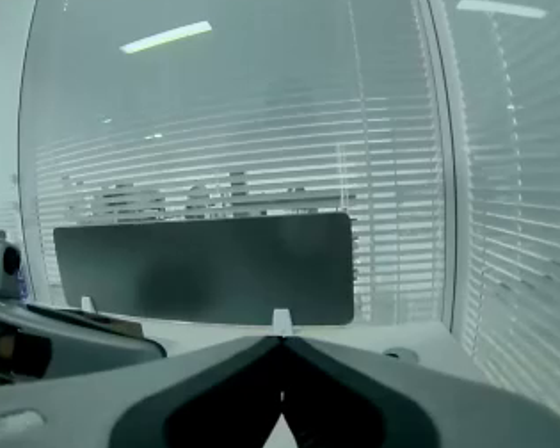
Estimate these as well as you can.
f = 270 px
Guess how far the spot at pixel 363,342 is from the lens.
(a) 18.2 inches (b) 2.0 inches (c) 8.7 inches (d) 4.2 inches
(a)
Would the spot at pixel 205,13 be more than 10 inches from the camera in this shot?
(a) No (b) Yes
(b)
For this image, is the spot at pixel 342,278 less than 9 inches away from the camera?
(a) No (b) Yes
(a)
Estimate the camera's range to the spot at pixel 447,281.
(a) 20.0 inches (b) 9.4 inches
(a)
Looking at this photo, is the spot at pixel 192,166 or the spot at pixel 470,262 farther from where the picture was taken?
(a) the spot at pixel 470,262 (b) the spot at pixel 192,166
(b)
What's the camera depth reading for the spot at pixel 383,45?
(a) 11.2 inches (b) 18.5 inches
(b)
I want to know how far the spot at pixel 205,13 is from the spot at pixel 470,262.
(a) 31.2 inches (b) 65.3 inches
(a)
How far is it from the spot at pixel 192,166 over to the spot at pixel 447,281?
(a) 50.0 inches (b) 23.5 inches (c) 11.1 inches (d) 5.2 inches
(b)
